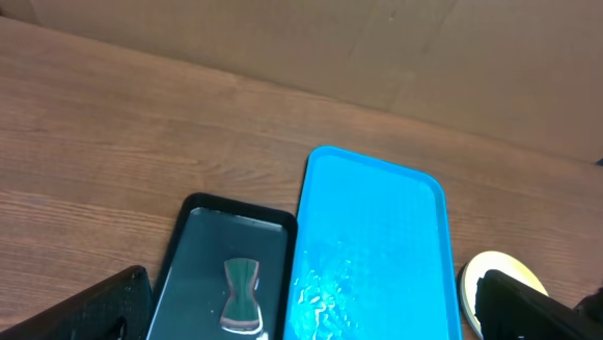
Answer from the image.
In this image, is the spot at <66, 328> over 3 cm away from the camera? yep
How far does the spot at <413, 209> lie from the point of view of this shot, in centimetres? 68.1 cm
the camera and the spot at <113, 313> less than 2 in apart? nope
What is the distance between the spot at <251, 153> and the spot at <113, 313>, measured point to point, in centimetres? 58.7 cm
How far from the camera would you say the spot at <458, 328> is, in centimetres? 55.5 cm
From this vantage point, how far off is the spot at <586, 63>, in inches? 27.0 in
